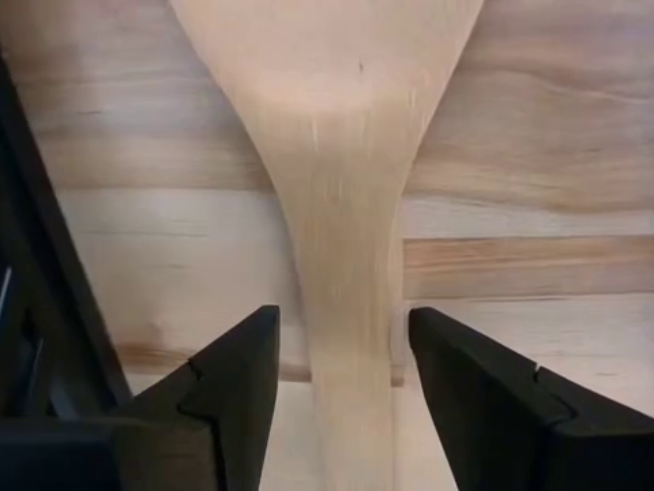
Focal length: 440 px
Looking through the camera, point (476, 378) is about seven centimetres away.
The camera is separated from point (289, 397) by eleven centimetres.
The distance separating point (571, 64) and point (476, 378) is roughly five centimetres.
The range from the camera to point (213, 371) is seven centimetres.
Point (571, 64) appears at a camera distance of seven centimetres.
Point (386, 40) appears at a camera distance of seven centimetres.
The z-distance from the camera to point (52, 49) is nine centimetres.
Relative to the camera, point (542, 229) sits at a depth of nine centimetres.
